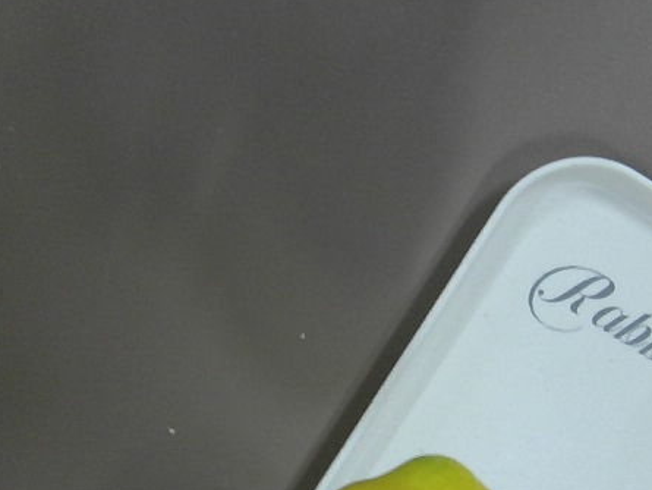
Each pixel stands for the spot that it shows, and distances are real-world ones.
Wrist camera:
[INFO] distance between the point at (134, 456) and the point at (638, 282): 20.1 cm.
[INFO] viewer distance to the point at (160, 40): 25.3 cm.
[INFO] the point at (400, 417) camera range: 25.1 cm.
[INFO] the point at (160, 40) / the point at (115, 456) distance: 15.6 cm.
